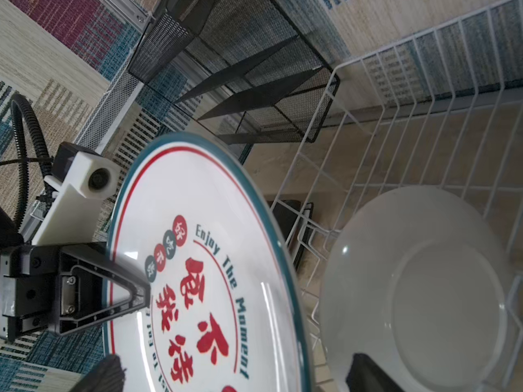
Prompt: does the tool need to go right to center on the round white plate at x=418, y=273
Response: Yes.

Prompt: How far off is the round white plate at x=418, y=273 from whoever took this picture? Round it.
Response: Approx. 21 centimeters.

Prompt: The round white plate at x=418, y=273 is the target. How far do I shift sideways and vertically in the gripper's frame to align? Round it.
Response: Right: 14 centimeters, down: 4 centimeters.

